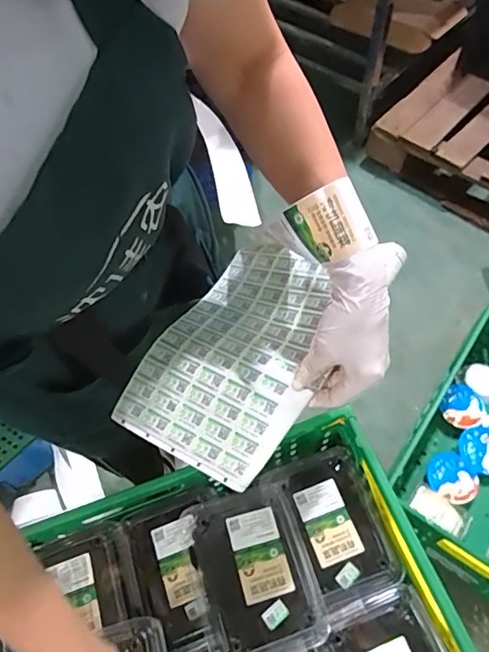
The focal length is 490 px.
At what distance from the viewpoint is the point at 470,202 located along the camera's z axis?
5.163ft

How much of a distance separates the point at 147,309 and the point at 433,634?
0.483 m

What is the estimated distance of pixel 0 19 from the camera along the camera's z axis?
0.688ft

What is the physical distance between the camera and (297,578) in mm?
547

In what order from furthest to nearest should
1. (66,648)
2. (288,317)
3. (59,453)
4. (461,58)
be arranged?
1. (461,58)
2. (59,453)
3. (288,317)
4. (66,648)

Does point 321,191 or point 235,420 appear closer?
point 321,191

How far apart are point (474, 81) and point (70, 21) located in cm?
183.1

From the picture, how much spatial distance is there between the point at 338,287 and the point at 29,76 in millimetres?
261

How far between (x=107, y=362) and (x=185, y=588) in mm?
291

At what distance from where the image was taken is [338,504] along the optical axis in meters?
0.608

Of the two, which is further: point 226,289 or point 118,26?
point 226,289

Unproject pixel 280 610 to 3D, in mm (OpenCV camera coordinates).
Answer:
(38, 302, 523)

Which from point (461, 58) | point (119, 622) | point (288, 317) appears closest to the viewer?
point (288, 317)

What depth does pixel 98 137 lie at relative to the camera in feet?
0.905

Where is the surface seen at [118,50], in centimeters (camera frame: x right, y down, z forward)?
(-6.5, -14.3, 25.5)

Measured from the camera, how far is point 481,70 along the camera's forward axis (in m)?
1.675

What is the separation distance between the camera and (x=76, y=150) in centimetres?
26.6

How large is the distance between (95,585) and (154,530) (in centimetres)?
8.8

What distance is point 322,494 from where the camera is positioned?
2.019ft

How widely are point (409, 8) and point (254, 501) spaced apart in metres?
1.797

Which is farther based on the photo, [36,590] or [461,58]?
[461,58]

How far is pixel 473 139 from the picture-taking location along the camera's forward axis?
156.4cm

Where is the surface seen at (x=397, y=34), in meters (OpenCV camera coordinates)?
(0.518, -0.988, 1.668)
